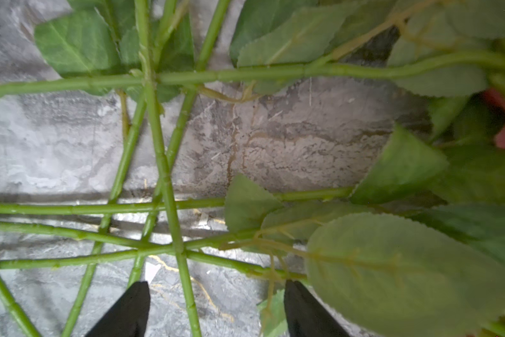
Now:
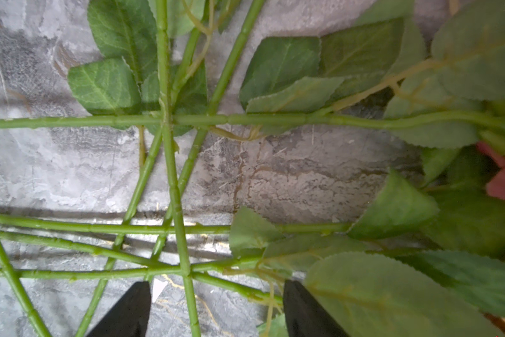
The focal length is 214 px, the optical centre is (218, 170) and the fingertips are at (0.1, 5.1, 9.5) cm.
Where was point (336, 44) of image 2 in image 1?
out of view
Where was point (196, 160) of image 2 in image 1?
[185, 129]
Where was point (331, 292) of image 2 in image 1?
[336, 258]
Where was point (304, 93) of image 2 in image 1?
[301, 39]
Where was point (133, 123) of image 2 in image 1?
[113, 86]
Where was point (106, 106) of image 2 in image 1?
[81, 67]
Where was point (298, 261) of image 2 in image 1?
[299, 230]
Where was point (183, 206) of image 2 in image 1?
[173, 180]
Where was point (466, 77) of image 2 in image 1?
[477, 13]
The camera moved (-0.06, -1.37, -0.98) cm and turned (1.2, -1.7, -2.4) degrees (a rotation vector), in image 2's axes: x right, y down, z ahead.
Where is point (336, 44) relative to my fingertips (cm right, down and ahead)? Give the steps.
In image 1: out of view, so can't triangulate
Depth ≈ 10.3 cm
Right of the camera ≈ 5.7 cm
Down from the camera ≈ -5.7 cm
Offset = (right, down, depth) - fingertips = (5.7, -5.7, 10.3) - (0.1, 5.1, 9.5) = (5.6, -10.8, 0.8) cm
Would closing now pinch that exact spot? no
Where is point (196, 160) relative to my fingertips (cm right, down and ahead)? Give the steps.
In image 1: (185, 129)
Lens distortion: small
Corrected for the turn = (185, 129) rotated by (-1.2, 1.7, 2.4) degrees = (193, 133)
Disparity in y = 133 - 160 = -27 px
Pixels from centre = 133 - 170 = -37 px
Depth = (focal length * move down - pixels from centre * move ahead) / disparity = (214 * (-1.37) - (-37) * (-0.98)) / (-27) = (-293.18 - 36.26) / (-27) = -329.44 / (-27) = 12.2 cm
Right of the camera = (x - centre x) * depth / focal length = (196 - 218) * 12.2 / 214 = -1.3 cm
Down from the camera = (y - centre y) * depth / focal length = (160 - 170) * 12.2 / 214 = -0.6 cm
Offset = (right, down, depth) - fingertips = (-1.3, -0.6, 12.2) - (0.1, 5.1, 9.5) = (-1.4, -5.7, 2.7) cm
Would closing now pinch that exact spot? no
